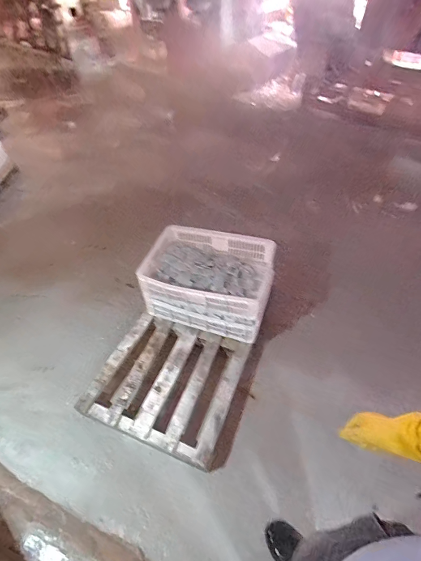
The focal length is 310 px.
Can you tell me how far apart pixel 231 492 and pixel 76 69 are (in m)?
2.768

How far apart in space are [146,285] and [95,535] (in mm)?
814

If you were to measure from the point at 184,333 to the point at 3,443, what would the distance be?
0.748m

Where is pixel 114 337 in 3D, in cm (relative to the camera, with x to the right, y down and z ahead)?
(-43.0, 25.3, 136.9)

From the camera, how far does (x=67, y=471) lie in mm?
1041

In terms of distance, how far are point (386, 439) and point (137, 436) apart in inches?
32.78

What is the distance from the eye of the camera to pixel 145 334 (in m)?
1.320

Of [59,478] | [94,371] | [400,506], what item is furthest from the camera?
[94,371]

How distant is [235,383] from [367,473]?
1.692ft

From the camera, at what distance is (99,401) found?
1.142m

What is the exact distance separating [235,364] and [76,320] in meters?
0.761

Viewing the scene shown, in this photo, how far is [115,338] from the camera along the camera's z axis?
1362 millimetres

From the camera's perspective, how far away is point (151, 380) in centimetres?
122.0

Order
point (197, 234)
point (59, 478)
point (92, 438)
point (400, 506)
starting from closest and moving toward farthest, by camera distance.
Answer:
point (400, 506)
point (59, 478)
point (92, 438)
point (197, 234)

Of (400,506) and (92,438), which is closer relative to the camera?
(400,506)

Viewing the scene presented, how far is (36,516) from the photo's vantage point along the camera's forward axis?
903mm

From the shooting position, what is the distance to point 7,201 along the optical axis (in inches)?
72.81

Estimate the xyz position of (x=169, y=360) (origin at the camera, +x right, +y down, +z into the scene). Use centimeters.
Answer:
(-17.1, 32.9, 126.1)

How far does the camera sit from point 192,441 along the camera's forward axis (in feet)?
3.675

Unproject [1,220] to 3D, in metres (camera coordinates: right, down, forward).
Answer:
(-1.231, -0.355, 1.805)

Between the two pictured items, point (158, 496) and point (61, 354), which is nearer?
point (158, 496)

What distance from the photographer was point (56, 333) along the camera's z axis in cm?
137.6
